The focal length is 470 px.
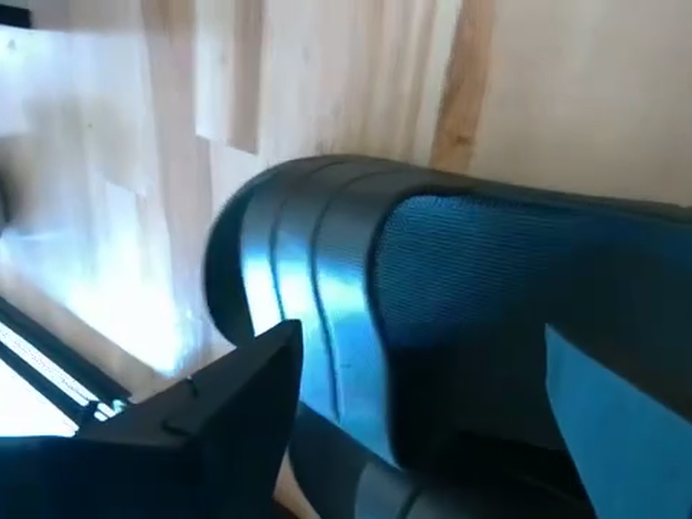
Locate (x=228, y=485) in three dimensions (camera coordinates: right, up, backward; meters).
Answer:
(-0.017, -0.032, -0.068)

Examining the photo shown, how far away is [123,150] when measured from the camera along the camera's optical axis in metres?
0.299

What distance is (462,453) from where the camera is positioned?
6.27 inches

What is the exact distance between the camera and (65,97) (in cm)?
31.6

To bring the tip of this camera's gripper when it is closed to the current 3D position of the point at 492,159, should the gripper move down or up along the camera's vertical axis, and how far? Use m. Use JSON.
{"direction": "up", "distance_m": 0.057}

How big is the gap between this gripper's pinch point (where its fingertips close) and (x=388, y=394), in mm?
42

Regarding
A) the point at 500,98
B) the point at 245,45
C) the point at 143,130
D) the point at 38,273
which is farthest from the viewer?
the point at 38,273

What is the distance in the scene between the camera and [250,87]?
22.5cm

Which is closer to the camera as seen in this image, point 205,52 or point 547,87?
point 547,87

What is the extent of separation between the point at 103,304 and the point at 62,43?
18.0 centimetres

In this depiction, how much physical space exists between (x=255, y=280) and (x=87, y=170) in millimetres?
222

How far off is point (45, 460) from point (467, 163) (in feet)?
0.529

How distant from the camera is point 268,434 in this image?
83 millimetres

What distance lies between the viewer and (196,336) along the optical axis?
1.017 feet

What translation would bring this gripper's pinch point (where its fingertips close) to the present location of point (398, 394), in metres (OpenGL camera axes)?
(-0.004, -0.022, -0.036)

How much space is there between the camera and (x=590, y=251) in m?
0.126

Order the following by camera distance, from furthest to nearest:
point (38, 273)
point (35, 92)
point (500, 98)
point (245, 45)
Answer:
point (38, 273)
point (35, 92)
point (245, 45)
point (500, 98)

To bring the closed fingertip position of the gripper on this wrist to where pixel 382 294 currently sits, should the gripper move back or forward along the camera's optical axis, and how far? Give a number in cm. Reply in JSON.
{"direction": "forward", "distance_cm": 2.7}

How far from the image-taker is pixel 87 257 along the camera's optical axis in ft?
1.188

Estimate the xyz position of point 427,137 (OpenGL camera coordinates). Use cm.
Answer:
(3.2, 4.7, -18.0)

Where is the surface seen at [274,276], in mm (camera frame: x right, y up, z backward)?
(-24, -6, -160)

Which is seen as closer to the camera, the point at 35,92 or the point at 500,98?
the point at 500,98

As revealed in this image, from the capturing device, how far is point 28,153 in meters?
0.366

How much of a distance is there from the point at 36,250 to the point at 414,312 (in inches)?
15.11

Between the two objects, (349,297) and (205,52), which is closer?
(349,297)

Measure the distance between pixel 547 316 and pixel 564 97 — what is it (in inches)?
2.86

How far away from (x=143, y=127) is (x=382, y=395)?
0.221m
